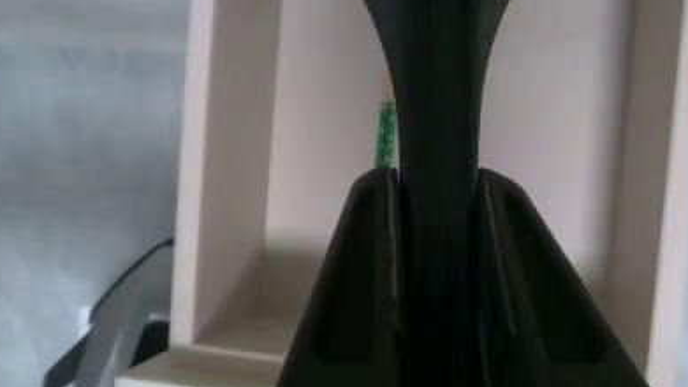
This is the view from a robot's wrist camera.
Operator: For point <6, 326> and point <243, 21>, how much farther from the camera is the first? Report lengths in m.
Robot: 0.662
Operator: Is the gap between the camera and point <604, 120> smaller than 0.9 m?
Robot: yes
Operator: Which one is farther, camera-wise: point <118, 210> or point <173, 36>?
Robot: point <118, 210>
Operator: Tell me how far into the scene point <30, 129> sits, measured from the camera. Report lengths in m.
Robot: 1.048
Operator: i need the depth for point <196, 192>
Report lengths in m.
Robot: 0.405
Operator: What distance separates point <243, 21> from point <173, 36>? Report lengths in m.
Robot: 0.338
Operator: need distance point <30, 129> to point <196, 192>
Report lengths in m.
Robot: 0.788
